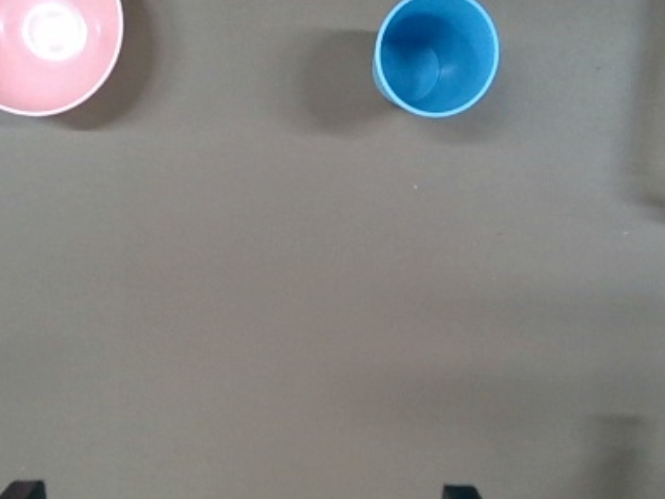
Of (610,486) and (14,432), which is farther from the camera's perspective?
(610,486)

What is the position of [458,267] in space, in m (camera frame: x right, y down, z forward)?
(0.109, 0.016, 0.591)

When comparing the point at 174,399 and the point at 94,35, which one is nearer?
the point at 94,35

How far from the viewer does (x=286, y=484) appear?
1.997 feet

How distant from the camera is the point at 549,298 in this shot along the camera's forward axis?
60.4 centimetres

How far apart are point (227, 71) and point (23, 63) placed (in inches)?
6.31

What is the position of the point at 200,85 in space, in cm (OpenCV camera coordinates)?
(-10.9, -13.4, 54.4)

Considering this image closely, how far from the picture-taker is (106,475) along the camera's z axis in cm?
59.0

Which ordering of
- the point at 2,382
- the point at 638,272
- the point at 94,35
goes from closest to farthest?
1. the point at 94,35
2. the point at 2,382
3. the point at 638,272

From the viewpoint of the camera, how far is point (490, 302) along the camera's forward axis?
59.9 centimetres

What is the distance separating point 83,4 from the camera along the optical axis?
50.7 cm

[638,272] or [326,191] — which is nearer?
[326,191]

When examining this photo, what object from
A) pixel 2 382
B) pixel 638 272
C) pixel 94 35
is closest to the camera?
pixel 94 35

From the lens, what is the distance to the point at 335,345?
0.592 meters

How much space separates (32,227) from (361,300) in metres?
0.286

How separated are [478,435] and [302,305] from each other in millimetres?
204

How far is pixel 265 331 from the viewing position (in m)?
0.583

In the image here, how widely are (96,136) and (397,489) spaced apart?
412 millimetres

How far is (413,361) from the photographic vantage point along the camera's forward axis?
1.972 ft

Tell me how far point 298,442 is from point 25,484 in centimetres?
48.0

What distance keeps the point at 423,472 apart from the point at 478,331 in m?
0.141

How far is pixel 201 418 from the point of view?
0.590 m

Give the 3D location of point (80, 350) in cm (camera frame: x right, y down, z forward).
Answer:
(-21.9, 8.8, 56.9)
